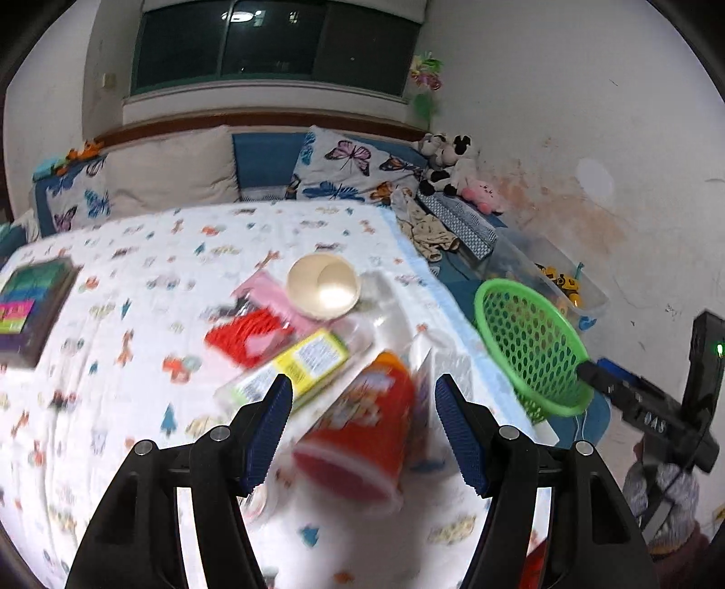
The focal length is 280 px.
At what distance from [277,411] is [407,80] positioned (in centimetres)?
235.0

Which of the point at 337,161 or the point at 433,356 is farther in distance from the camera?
the point at 337,161

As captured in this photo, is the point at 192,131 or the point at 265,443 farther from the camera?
the point at 192,131

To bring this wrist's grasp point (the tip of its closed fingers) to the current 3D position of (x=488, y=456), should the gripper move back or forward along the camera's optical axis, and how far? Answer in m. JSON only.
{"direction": "back", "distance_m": 0.065}

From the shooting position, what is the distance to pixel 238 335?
0.716ft

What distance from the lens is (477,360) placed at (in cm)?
32.6

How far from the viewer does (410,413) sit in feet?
0.68

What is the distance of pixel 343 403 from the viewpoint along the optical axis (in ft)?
0.63

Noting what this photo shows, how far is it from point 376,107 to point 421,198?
969 millimetres

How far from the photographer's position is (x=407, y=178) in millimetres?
1213

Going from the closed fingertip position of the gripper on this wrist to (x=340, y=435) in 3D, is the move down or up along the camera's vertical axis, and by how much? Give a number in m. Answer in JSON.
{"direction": "down", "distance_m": 0.042}

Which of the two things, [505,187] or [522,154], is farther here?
[505,187]

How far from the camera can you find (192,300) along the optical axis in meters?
0.31

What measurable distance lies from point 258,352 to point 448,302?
29.1cm

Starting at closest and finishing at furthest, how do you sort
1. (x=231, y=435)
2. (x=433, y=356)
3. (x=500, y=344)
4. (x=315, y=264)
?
(x=231, y=435), (x=433, y=356), (x=315, y=264), (x=500, y=344)

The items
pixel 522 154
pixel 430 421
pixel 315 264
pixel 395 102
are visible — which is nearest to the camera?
pixel 430 421

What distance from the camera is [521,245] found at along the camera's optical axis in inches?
38.02

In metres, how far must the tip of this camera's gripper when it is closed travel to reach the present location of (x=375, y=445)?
0.06

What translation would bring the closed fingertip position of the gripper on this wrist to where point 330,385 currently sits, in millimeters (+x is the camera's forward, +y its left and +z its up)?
(136, 30, -41)

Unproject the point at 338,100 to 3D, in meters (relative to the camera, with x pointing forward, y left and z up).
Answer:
(1.515, 0.155, 1.418)

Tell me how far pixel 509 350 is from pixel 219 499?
59.9 cm

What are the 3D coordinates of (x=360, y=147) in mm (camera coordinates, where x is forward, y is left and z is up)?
(1099, 6, 714)

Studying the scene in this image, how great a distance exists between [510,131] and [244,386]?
141.1cm

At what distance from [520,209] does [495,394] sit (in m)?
1.07

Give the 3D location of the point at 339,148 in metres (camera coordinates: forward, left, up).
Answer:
(1.063, 0.096, 0.687)

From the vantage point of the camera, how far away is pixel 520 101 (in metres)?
0.85

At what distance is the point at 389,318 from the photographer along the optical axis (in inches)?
13.38
